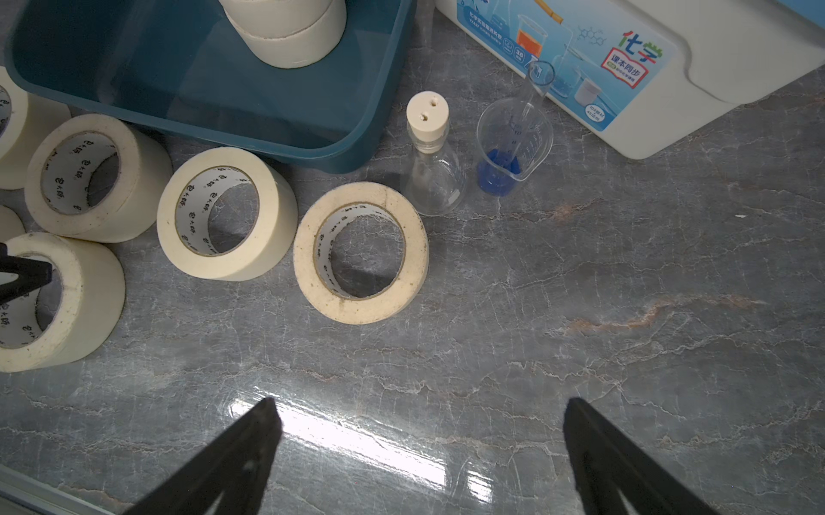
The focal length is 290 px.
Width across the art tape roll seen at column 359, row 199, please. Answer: It's about 11.8 centimeters across.
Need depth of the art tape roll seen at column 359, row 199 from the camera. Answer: Roughly 25.9 centimeters from the viewpoint.
